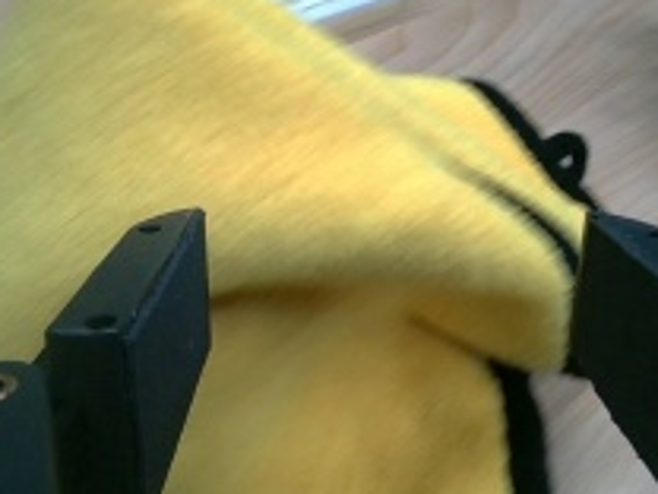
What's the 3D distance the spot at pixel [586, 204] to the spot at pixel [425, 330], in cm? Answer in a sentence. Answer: A string stretched from the spot at pixel [586, 204] to the spot at pixel [425, 330] would measure 12.9 cm.
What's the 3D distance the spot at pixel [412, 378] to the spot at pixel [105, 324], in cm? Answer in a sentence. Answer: A string stretched from the spot at pixel [412, 378] to the spot at pixel [105, 324] would measure 10.9 cm.
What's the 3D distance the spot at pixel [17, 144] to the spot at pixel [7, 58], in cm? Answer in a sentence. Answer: A string stretched from the spot at pixel [17, 144] to the spot at pixel [7, 58] would measure 2.1 cm.
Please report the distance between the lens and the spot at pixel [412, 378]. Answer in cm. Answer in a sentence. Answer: The spot at pixel [412, 378] lies at roughly 16.9 cm from the camera.
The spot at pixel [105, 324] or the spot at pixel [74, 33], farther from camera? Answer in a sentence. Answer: Of the pair the spot at pixel [105, 324] and the spot at pixel [74, 33], the one farther out is the spot at pixel [74, 33].
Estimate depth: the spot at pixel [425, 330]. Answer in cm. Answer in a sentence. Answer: The spot at pixel [425, 330] lies at roughly 16.9 cm from the camera.
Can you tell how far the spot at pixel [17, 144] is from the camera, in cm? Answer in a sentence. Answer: Judging by eye, the spot at pixel [17, 144] is 14.5 cm from the camera.
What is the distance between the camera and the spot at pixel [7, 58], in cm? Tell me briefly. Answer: The spot at pixel [7, 58] sits 15.0 cm from the camera.
